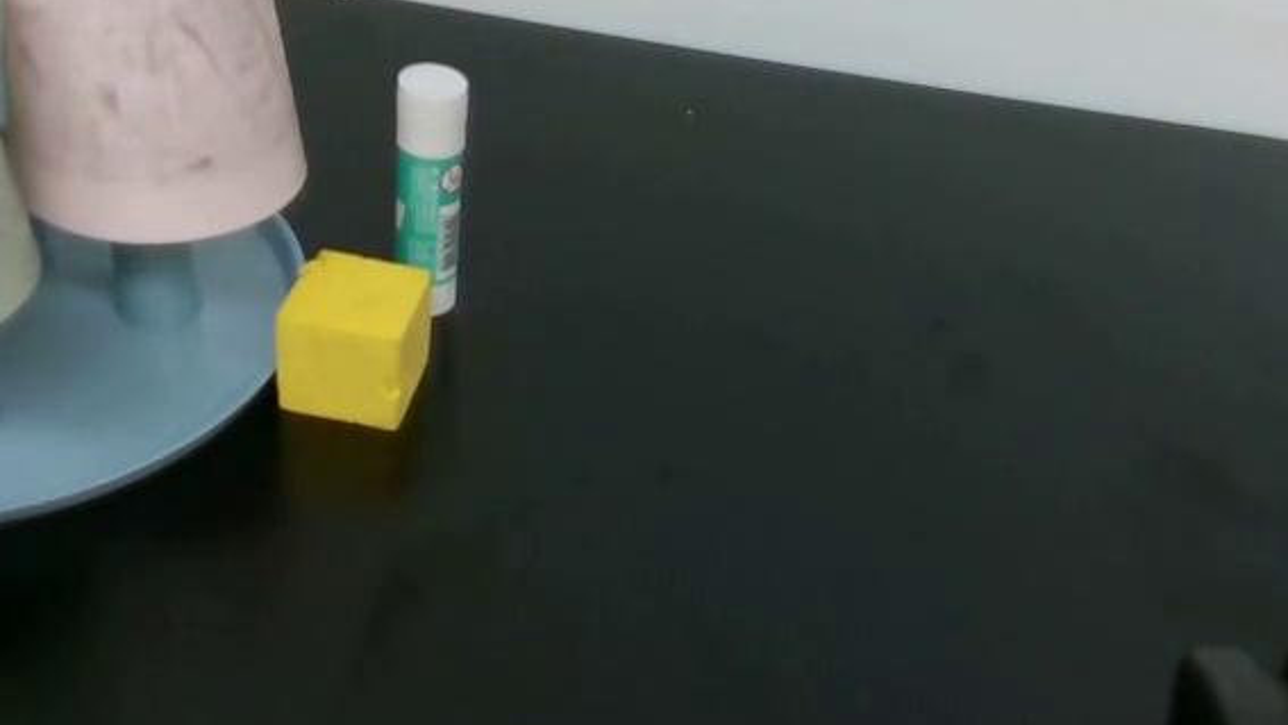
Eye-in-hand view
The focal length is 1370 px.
(1) Does the width of the yellow block at pixel (x=355, y=314) exceed 3 in?
Solution: no
(2) the depth at the yellow block at pixel (x=355, y=314)? [inches] Roughly is fine.
Solution: 14 in
(3) how far away is the pink cup at pixel (x=153, y=117) from the glue stick at pixel (x=432, y=89)
[inches] Roughly is fine.
Solution: 3 in
